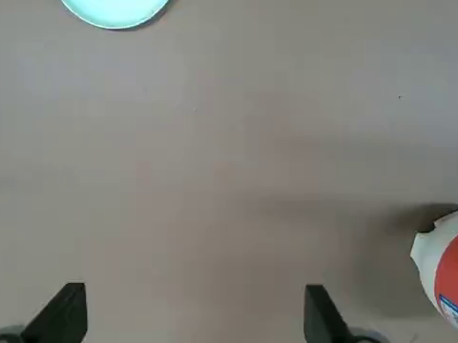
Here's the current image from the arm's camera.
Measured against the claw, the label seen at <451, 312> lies right.
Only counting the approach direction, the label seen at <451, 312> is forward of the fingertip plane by 11.5 in.
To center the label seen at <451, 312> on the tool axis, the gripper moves 11.7 in to the right and 6.5 in down.
